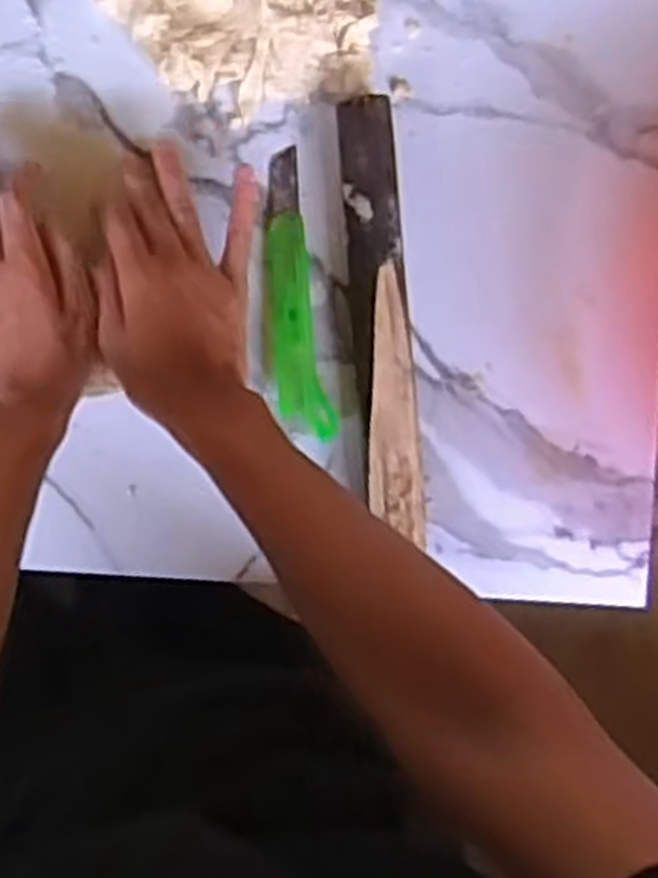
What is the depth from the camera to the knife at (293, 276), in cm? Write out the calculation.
Edges: (274, 154), (321, 443)
Actual span across the view ~ 18.6 cm
Apparent span = sqrt((321 - 274)**2 + (443 - 154)**2) = 293 px
Focal length ~ 1020 px
Depth = focal length * actual span / apparent span = 1020 * 18.6 / 293 = 64.8 cm
